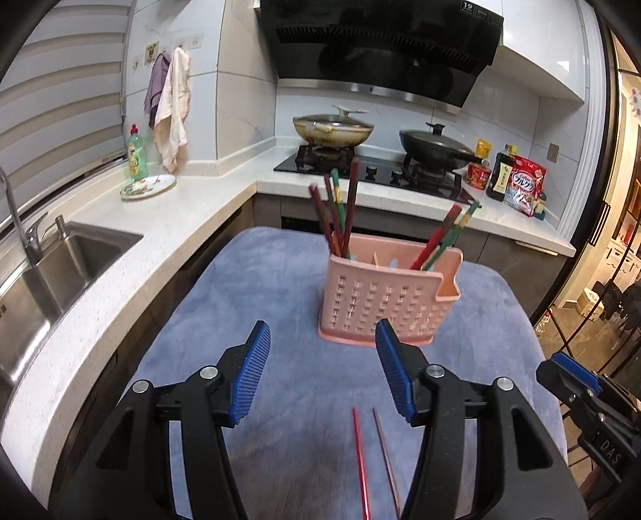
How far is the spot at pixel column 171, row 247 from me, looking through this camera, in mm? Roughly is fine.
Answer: 395 mm
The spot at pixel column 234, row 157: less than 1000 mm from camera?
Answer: yes
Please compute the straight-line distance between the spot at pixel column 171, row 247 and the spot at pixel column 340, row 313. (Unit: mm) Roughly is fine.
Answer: 325 mm
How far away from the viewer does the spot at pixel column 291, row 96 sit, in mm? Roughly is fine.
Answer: 1036 mm
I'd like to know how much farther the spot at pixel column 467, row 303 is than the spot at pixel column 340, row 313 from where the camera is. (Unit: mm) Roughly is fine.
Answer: 118 mm
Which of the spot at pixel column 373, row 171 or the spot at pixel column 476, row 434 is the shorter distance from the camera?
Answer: the spot at pixel column 476, row 434
